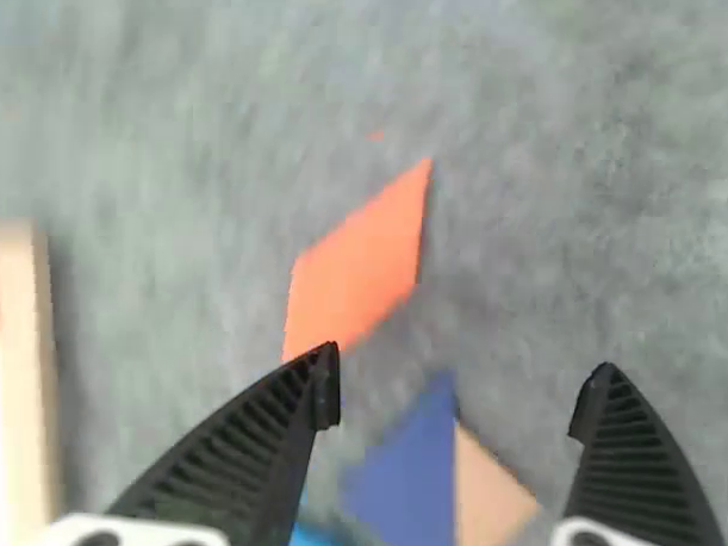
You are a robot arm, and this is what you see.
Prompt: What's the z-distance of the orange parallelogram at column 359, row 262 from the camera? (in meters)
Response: It's about 0.152 m away.

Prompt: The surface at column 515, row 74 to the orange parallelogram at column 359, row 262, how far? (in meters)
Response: Looks like 0.075 m.

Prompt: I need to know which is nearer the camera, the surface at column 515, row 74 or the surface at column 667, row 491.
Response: It looks like the surface at column 667, row 491 is nearer.

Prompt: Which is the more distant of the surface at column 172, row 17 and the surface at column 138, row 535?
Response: The surface at column 172, row 17, it's more distant.

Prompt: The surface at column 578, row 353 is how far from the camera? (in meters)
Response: 0.164 m or so.

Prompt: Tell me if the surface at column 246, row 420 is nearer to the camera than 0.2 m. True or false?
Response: true

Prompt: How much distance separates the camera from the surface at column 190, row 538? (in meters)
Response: Around 0.072 m.

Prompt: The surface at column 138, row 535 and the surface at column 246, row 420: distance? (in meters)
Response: ~0.028 m

